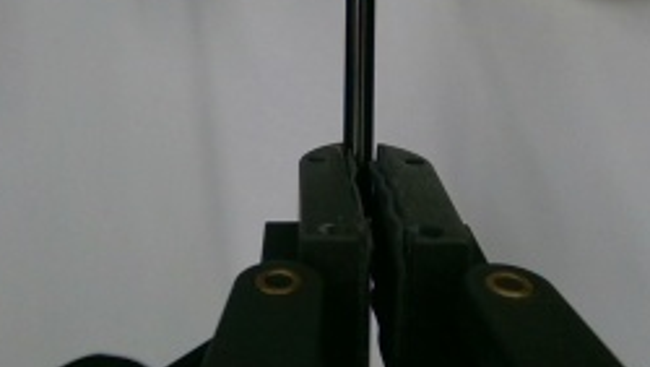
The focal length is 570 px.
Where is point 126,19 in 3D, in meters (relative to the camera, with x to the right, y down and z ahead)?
(-0.091, -0.075, 0.251)

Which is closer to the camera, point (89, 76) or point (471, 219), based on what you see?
point (471, 219)

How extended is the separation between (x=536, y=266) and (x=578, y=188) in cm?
3.7

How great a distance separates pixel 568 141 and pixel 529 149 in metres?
0.017

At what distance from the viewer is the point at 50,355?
206mm

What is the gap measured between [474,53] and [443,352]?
19.2 cm

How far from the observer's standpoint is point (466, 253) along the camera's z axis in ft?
0.243

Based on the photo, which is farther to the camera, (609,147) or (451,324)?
(609,147)

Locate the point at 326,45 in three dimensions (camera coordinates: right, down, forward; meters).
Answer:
(0.000, -0.061, 0.246)

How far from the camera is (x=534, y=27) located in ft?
0.818

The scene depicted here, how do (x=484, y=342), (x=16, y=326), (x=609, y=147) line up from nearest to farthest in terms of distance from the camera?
(x=484, y=342) → (x=16, y=326) → (x=609, y=147)

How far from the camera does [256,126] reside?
0.234 m

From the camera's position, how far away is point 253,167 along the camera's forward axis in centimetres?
22.9

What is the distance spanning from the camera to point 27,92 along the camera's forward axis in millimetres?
240

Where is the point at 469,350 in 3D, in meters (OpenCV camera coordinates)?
(0.017, 0.019, 0.068)

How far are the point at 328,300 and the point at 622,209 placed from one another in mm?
185

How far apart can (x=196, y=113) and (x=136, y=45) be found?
0.045 meters

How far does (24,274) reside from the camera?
0.215 m

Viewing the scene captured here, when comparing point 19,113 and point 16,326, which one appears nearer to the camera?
point 16,326

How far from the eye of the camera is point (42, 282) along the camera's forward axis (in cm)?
21.4

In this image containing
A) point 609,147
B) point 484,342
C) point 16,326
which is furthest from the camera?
point 609,147

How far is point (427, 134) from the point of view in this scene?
233 millimetres

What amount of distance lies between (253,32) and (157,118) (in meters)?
0.057
